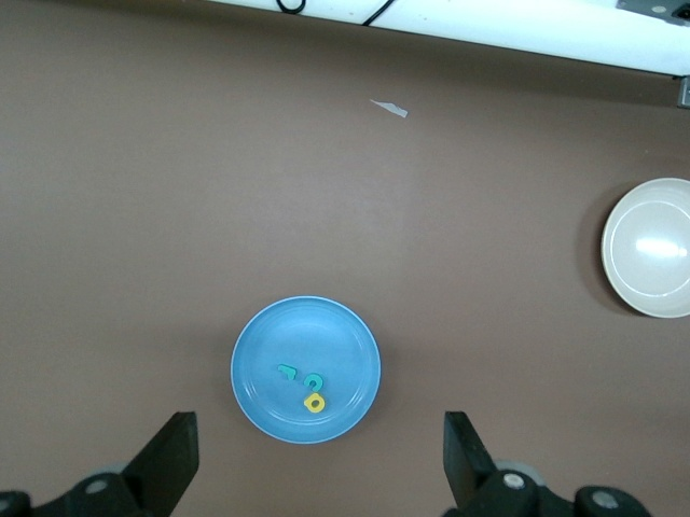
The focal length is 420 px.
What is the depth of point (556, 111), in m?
0.59
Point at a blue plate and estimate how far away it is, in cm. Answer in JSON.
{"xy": [305, 366], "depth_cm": 57.2}
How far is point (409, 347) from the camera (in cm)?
58.6
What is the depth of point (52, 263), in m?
0.56
